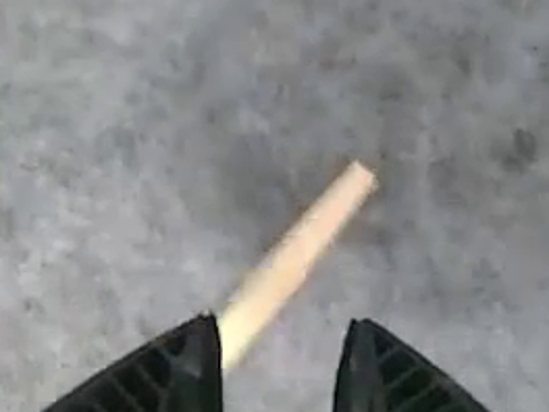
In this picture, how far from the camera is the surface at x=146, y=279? 13.9 cm, roughly.
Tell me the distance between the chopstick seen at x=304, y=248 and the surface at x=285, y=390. Approximately 2.2 cm.
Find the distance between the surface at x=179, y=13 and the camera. The camera is 13.0 cm from the surface at x=179, y=13.
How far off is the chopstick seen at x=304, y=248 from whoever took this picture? Somewhere near 13.3 cm.
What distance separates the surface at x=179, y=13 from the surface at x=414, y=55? It comes to 3.3 cm.
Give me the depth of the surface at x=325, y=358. Estimated at 13.6 cm.
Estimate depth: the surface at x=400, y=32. Looks like 12.4 cm.
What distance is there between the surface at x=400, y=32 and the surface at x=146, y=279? Close to 5.1 cm.
